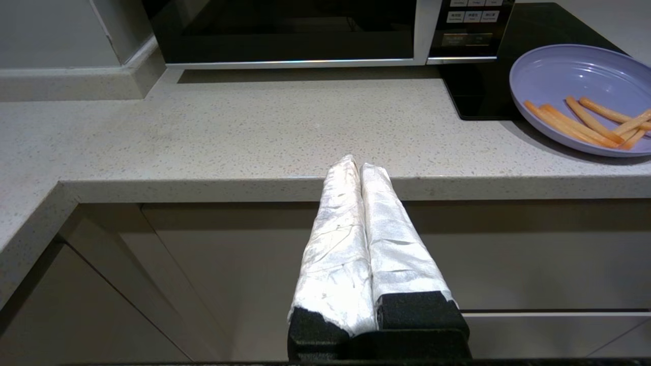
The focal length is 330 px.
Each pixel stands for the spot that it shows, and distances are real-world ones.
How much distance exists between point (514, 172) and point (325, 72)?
0.30 meters

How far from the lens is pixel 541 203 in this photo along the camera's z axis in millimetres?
373

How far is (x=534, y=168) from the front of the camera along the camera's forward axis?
0.36 meters

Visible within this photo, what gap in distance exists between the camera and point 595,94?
434 mm

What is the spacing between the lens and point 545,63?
1.503 ft

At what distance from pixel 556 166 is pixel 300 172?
28.0 cm

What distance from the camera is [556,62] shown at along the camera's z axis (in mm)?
460

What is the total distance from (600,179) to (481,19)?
9.53 inches

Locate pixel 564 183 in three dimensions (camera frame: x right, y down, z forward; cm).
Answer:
(25.6, 0.0, 35.6)

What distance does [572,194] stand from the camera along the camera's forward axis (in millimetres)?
360

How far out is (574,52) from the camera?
1.499ft

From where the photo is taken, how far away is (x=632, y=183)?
1.155 ft

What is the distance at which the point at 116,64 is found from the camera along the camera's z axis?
1.518 feet

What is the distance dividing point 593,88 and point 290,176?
0.42 meters

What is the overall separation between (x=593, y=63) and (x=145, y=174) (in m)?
0.60

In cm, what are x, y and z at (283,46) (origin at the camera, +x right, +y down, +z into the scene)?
(-6.1, -19.4, 47.1)

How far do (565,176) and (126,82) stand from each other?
0.56 meters

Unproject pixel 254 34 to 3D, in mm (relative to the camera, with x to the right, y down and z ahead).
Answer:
(-100, -207, 462)
